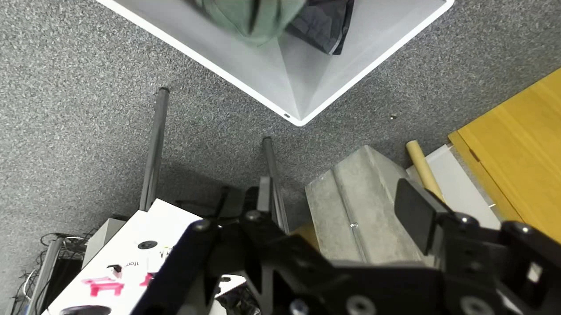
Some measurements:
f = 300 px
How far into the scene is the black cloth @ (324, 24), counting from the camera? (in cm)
73.0 centimeters
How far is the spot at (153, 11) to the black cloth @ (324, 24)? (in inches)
15.5 inches
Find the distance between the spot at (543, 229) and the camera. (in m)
1.597 meters
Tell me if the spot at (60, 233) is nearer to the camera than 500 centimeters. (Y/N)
Y
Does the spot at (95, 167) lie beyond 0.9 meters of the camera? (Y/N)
Y
